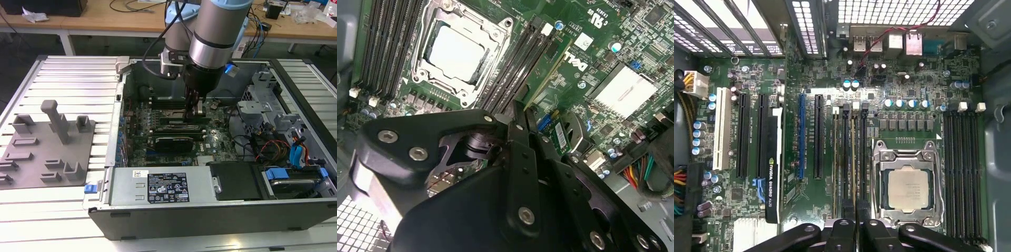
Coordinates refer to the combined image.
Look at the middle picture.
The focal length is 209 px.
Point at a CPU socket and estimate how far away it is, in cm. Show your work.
Location: (458, 52)
Edge pixels: (416, 39), (495, 65)
Size in the image = √((495 − 416)² + (65 − 39)²) = 83 px
Physical size ≈ 7.8 cm
Depth = focal length × physical size ÷ size in the image = 209 × 7.8 ÷ 83 = 19.6 cm
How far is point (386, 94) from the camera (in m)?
0.226
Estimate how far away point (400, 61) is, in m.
0.203
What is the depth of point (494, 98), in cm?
22.3
